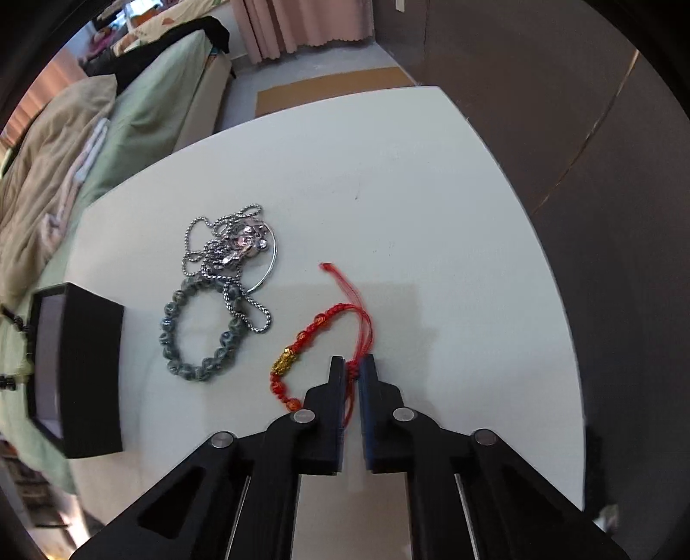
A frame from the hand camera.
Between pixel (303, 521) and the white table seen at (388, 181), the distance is 206 mm.
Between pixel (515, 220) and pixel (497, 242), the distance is 23 mm.
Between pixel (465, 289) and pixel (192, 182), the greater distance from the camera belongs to pixel (192, 182).
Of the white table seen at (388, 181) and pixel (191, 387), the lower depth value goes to pixel (191, 387).
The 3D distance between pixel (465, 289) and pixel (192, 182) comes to 216 mm.
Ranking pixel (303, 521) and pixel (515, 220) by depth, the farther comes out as pixel (515, 220).
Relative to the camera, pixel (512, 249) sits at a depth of 132 mm.
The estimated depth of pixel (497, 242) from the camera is 135 mm.
